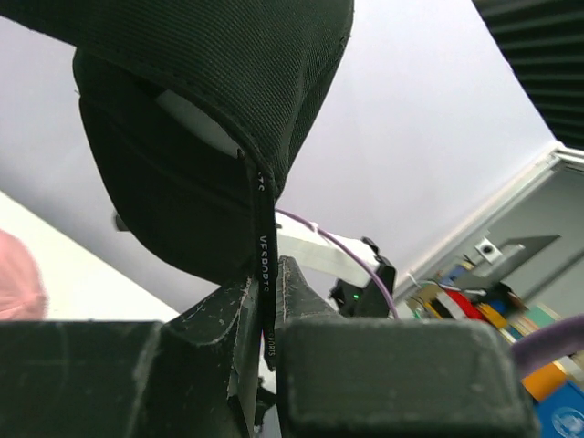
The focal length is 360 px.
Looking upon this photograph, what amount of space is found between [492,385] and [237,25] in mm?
87

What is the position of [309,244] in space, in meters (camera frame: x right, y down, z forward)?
(0.036, 0.031, 0.517)

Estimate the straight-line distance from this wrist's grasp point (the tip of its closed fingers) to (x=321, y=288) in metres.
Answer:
0.806

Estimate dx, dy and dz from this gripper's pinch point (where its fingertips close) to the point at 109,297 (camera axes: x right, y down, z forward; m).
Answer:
(-0.348, 0.133, 0.566)

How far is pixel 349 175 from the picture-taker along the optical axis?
832mm

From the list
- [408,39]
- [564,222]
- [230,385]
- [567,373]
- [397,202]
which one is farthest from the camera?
[564,222]

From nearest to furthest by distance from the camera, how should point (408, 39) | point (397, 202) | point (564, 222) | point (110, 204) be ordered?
point (408, 39) < point (110, 204) < point (397, 202) < point (564, 222)

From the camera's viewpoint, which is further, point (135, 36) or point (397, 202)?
point (397, 202)

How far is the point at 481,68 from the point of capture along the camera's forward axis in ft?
2.571

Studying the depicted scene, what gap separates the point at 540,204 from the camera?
9.884ft

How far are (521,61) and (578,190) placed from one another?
1.176 meters

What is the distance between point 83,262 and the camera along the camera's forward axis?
0.731 m

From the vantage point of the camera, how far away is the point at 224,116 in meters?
0.086

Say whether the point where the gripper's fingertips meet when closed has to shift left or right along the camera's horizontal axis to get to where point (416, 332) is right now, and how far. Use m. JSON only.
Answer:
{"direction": "right", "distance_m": 0.018}

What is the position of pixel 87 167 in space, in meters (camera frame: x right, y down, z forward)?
(-0.426, -0.118, 0.764)

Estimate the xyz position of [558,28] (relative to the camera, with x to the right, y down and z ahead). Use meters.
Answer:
(1.711, -1.211, 2.221)

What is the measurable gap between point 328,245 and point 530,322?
248.2 cm

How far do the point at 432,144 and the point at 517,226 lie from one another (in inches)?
106.29

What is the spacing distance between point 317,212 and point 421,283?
35.0 centimetres

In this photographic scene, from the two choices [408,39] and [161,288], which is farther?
[161,288]

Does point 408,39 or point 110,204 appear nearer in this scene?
point 408,39

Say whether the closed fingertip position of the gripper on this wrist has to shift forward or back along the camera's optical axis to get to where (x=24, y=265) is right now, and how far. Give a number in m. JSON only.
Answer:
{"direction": "forward", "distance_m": 0.174}

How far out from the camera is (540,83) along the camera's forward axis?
2712 millimetres

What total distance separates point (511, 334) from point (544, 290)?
1.678 ft

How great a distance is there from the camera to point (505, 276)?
2.657 ft

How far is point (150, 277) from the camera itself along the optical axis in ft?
2.851

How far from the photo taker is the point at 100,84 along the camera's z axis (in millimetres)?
134
